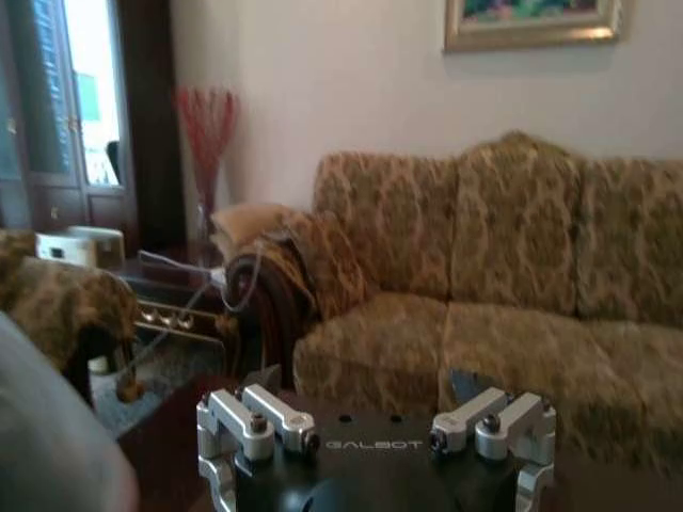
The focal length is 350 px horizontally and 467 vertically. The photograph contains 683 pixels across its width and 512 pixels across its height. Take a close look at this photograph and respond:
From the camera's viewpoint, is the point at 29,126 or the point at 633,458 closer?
the point at 633,458

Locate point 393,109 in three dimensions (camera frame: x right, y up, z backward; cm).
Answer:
(28.5, 66.6, -203.3)

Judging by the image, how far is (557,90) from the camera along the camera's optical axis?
1766 mm

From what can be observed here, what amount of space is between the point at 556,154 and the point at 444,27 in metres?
0.774

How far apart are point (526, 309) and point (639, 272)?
448mm

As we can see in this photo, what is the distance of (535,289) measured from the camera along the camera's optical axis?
157.7 cm

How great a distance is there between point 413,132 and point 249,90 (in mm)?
1120

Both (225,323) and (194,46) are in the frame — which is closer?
(225,323)

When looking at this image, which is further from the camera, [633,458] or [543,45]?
[543,45]

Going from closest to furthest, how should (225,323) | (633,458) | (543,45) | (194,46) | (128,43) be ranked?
(633,458)
(225,323)
(543,45)
(128,43)
(194,46)

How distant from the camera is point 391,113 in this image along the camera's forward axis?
80.30 inches

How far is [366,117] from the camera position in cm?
208.8

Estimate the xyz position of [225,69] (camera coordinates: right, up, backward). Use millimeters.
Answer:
(-808, 972, -2349)

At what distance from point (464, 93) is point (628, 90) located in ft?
2.473

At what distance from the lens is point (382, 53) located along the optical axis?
2011 millimetres

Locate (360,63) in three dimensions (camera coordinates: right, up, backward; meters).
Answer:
(0.092, 0.879, -2.058)

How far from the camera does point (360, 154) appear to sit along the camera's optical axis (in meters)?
1.881

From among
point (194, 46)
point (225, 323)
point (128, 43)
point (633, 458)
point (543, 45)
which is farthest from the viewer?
point (194, 46)

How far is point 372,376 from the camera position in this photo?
1219 millimetres

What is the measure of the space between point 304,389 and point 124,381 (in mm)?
635

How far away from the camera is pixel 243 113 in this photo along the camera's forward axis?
2349mm

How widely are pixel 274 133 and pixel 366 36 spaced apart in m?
0.738

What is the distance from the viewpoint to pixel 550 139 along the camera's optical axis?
1.803 metres
